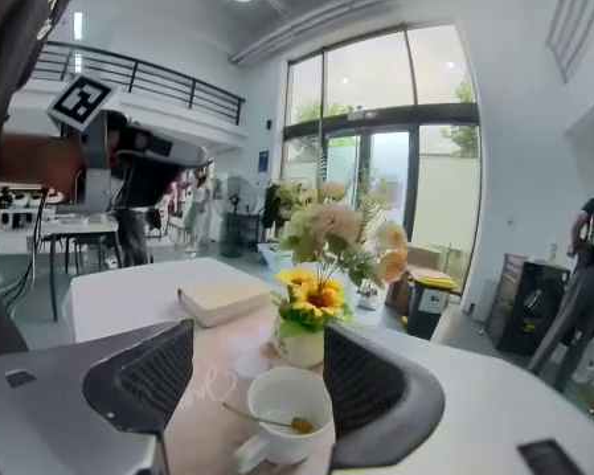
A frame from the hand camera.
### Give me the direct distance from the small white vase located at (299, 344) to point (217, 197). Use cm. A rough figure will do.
466 cm.

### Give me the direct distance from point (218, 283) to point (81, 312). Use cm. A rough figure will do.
37 cm.

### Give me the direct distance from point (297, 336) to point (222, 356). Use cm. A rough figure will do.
14 cm.

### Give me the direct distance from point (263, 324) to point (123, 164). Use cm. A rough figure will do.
43 cm.

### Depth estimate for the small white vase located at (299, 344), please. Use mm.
328 mm.

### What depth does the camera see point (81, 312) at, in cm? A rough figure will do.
28 cm.

